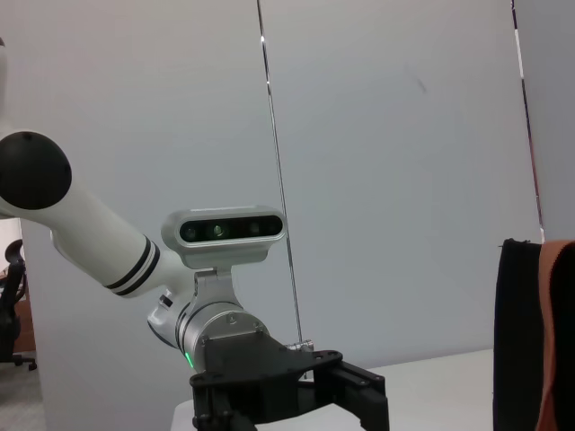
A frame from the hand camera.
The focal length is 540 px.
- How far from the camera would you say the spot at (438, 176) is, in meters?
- It's about 0.848 meters away.
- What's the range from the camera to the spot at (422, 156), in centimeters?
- The depth is 84.6 centimeters.
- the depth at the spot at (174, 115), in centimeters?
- That's 81.3 centimeters.
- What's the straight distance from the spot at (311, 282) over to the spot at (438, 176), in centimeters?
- ~25.8 centimeters
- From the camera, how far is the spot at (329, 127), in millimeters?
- That's 833 millimeters.
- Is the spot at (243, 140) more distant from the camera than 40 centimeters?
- yes
